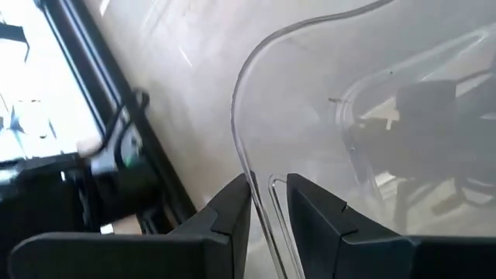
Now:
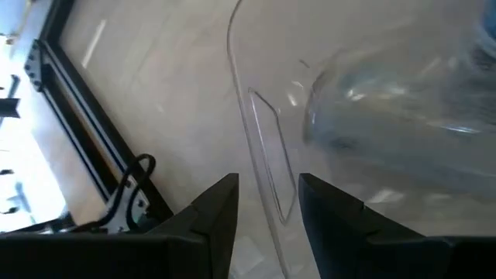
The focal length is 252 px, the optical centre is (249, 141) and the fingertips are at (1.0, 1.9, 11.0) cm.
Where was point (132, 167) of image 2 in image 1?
[126, 99]
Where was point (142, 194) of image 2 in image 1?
[136, 131]
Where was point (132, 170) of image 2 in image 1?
[126, 101]
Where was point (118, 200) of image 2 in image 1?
[111, 133]
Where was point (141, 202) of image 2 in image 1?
[134, 140]
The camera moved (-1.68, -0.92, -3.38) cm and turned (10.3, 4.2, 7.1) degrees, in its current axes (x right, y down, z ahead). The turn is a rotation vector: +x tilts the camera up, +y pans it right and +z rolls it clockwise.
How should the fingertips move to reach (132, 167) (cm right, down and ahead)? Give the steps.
Match in image 1: (126, 99)
Lens distortion: small
With the camera's turn undone = (126, 99) rotated by (-10.3, -4.2, -7.1) degrees = (102, 161)
Parallax in x = 102 - 132 = -30 px
Pixels from centre = 102 - 249 = -147 px
Depth = (focal length × move right - pixels from centre × move ahead) / parallax = (252 × (-1.68) - (-147) × (-3.38)) / (-30) = (-423.36 - 496.86) / (-30) = -920.22 / (-30) = 30.7 cm
Right of the camera ≈ -14.5 cm
Down from the camera ≈ 3.2 cm
From the fingertips = (right, down, depth) - fingertips = (-14.5, 3.2, 30.7) - (1.0, 1.9, 11.0) = (-15.5, 1.3, 19.7) cm
Is that point where the fingertips would close? no
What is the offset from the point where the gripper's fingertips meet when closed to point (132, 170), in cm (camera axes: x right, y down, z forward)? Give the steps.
Match in image 1: (126, 101)
Lens distortion: small
With the camera's turn undone = (126, 101) rotated by (-10.3, -4.2, -7.1) degrees = (102, 163)
Parallax in x = 102 - 132 = -30 px
Pixels from centre = 102 - 249 = -147 px
Depth = (focal length × move right - pixels from centre × move ahead) / parallax = (252 × (-1.68) - (-147) × (-3.38)) / (-30) = (-423.36 - 496.86) / (-30) = -920.22 / (-30) = 30.7 cm
Right of the camera ≈ -14.5 cm
Down from the camera ≈ 3.5 cm
From the fingertips = (right, down, depth) - fingertips = (-14.5, 3.5, 30.7) - (1.0, 1.9, 11.0) = (-15.5, 1.6, 19.7) cm
Is that point where the fingertips would close? no
